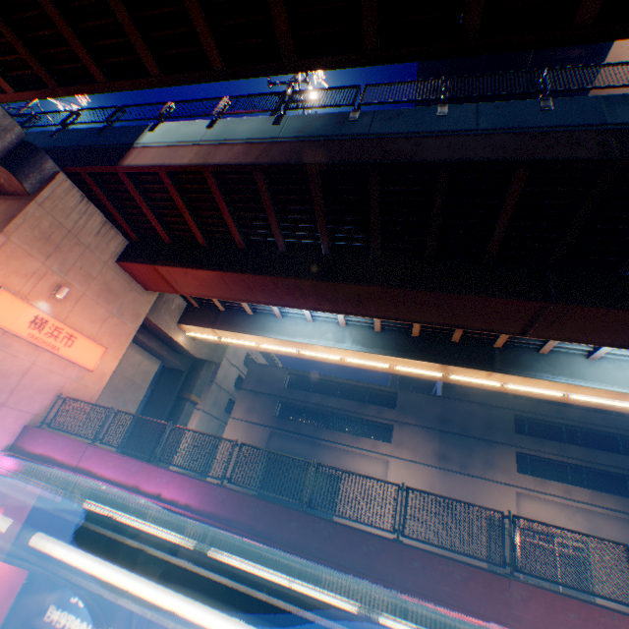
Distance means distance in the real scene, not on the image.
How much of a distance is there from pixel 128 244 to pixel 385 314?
38.2 ft

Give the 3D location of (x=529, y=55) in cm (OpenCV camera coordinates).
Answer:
(1093, -1318, 1600)

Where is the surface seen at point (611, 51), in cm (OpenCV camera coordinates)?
(1432, -1266, 1515)

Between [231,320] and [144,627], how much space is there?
12331 mm

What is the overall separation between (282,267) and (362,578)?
30.1 ft

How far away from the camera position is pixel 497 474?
2491 cm

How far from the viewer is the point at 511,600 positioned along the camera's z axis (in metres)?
6.58

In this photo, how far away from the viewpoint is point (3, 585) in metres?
8.34

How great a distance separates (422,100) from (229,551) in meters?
11.5

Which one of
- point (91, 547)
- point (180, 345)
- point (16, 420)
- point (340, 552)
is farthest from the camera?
point (180, 345)

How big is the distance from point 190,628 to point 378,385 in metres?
29.7

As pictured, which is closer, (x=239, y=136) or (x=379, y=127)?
(x=379, y=127)

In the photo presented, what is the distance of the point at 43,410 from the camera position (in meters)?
11.5

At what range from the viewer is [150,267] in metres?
13.2

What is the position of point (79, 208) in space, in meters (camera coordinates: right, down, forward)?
(-8.85, -3.97, 11.82)

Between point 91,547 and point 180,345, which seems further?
point 180,345

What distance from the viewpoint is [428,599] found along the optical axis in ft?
22.4

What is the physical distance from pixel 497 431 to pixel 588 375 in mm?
16092

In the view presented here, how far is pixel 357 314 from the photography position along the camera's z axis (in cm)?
1227

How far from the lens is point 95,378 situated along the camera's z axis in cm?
1330

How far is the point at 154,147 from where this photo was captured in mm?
10961

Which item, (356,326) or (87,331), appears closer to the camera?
(87,331)

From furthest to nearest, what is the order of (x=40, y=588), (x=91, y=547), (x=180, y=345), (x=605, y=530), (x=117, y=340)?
(x=605, y=530)
(x=180, y=345)
(x=117, y=340)
(x=40, y=588)
(x=91, y=547)
